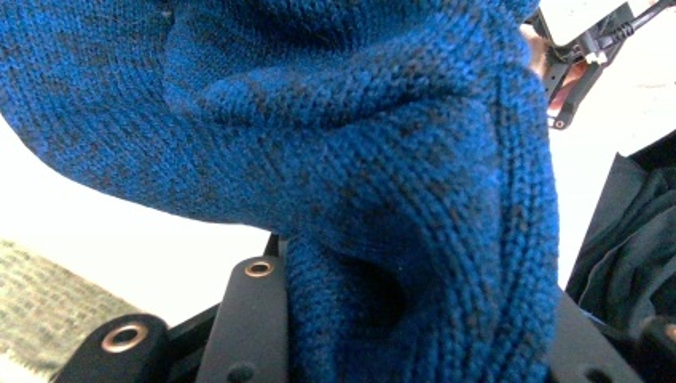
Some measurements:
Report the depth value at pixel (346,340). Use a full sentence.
Pixel (346,340) appears at a camera distance of 70 mm.
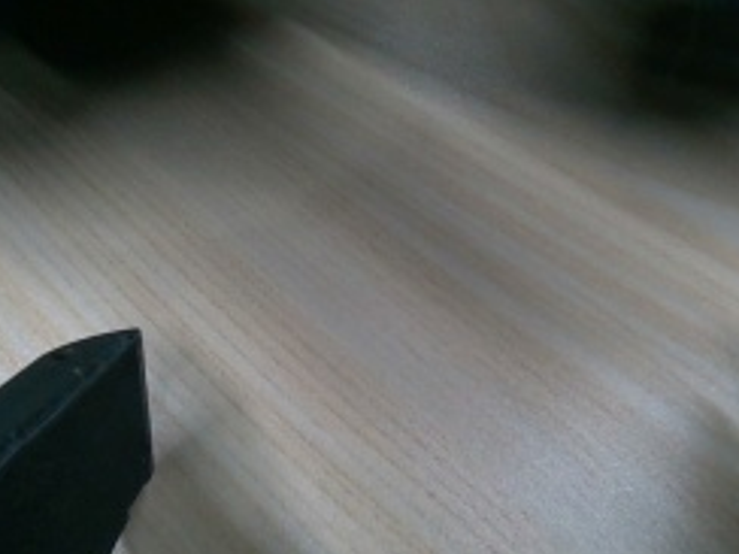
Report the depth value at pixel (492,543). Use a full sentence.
Pixel (492,543) appears at a camera distance of 93 mm.
